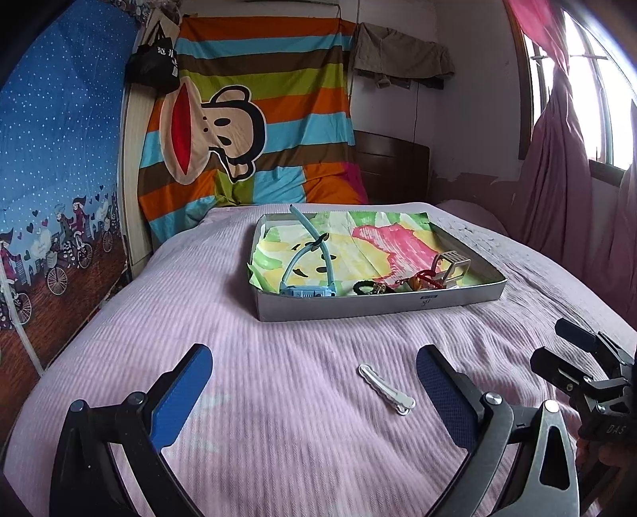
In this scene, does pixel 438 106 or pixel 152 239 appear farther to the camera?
pixel 438 106

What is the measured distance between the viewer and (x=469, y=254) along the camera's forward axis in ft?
1.207

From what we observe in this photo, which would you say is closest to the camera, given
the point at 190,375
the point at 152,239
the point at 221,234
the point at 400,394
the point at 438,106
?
the point at 190,375

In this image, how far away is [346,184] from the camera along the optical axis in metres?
1.313

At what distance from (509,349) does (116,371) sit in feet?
1.190

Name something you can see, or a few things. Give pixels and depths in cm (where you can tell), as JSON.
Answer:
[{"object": "striped cartoon sheet", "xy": [255, 131], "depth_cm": 126.9}, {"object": "white hair clip", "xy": [383, 386], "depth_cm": 18.0}, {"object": "black bracelet", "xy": [368, 287]}, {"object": "light-blue watch", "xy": [307, 290], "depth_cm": 23.0}, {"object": "blue patterned wardrobe cover", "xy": [60, 167]}, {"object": "shallow grey tray", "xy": [382, 311], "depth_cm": 24.9}]

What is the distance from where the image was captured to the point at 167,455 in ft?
0.291

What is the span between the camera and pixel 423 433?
14.6 cm

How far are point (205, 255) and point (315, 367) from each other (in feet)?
0.652

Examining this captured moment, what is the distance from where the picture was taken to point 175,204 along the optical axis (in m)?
1.090

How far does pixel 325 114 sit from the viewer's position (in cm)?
129.9

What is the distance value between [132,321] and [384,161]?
177.6 centimetres

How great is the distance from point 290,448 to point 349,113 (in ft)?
5.866

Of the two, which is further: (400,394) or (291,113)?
(291,113)

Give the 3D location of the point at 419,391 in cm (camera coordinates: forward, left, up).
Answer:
(17.9, -8.9, -9.8)

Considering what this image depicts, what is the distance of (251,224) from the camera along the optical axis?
0.419 m

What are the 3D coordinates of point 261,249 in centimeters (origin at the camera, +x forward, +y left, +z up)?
(34.7, 7.7, 4.0)

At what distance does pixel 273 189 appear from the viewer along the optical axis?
3.971 feet
